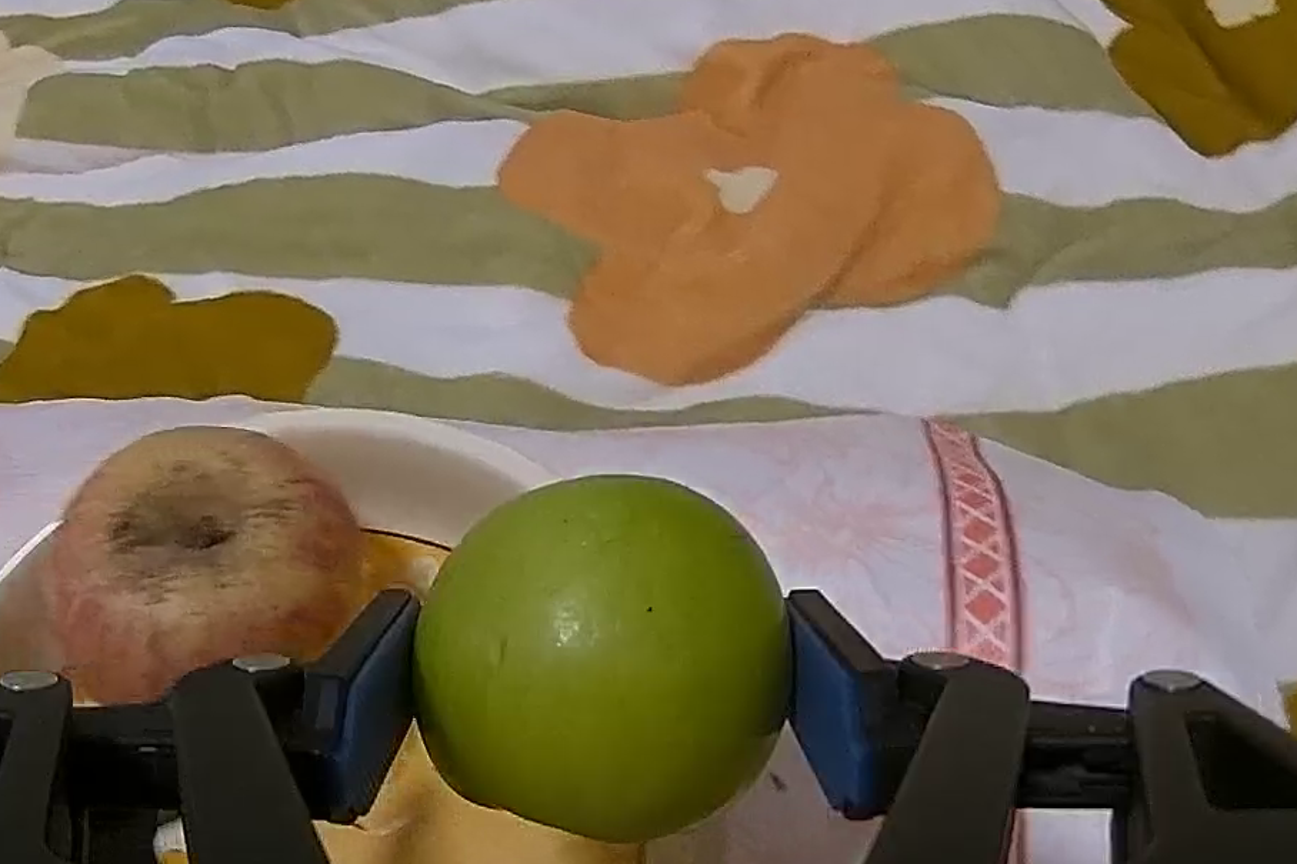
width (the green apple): 1.7 in.
